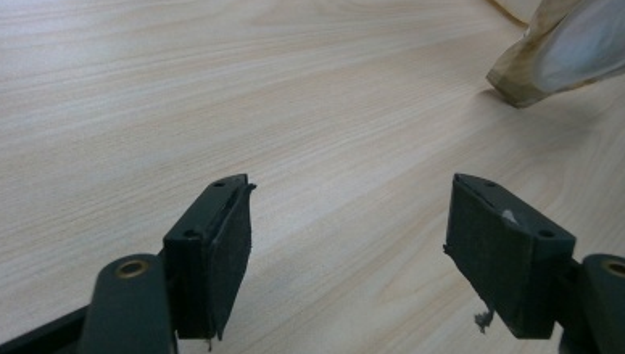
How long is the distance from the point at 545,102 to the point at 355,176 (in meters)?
0.203

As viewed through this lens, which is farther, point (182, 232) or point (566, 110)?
point (566, 110)

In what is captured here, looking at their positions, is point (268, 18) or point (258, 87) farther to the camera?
point (268, 18)

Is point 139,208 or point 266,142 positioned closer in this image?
point 139,208

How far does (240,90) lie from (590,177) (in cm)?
24.2

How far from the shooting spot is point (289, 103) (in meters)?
0.196

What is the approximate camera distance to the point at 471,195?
0.087 metres

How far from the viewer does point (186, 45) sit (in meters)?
0.199

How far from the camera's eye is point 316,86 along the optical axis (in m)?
0.210

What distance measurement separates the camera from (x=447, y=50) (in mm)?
278

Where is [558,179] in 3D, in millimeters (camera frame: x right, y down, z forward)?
(163, 2, 225)

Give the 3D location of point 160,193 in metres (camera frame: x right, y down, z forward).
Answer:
(-0.063, 0.007, 0.147)

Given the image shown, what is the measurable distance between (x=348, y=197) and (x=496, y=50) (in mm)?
230

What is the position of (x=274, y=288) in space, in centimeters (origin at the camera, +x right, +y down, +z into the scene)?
(-1.5, 4.4, 13.8)

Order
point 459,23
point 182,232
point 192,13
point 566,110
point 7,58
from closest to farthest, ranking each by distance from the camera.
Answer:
1. point 182,232
2. point 7,58
3. point 192,13
4. point 566,110
5. point 459,23

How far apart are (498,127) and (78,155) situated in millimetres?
246

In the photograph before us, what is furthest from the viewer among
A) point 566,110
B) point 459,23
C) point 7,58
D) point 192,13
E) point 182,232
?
point 459,23

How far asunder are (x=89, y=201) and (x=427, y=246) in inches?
5.81

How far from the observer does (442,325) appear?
14.8 centimetres

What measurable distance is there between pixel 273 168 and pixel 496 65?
0.621 ft

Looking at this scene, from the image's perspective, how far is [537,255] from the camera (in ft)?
0.218

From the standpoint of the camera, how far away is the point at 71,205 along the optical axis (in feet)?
0.443

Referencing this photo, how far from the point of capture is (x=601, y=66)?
22.5cm
